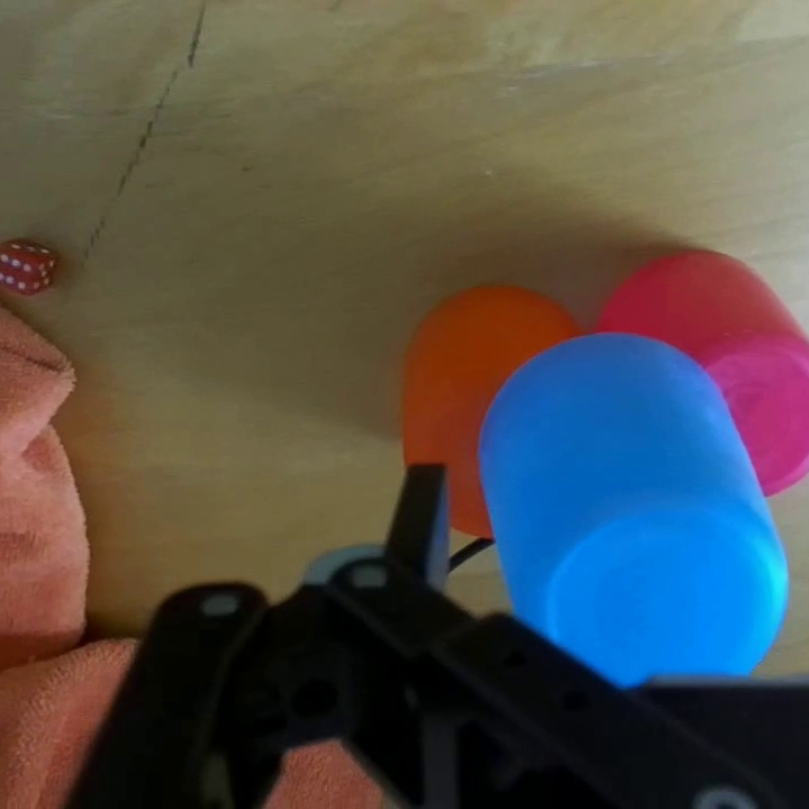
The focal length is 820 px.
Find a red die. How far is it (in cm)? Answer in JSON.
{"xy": [24, 266], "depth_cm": 29.5}
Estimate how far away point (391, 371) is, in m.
0.326
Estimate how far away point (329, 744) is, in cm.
36.5
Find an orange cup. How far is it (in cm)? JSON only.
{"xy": [460, 371], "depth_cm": 25.2}
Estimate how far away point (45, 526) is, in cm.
31.5
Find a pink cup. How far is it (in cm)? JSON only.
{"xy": [780, 388], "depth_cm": 24.0}
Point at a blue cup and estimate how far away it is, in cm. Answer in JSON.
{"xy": [639, 494], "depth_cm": 16.4}
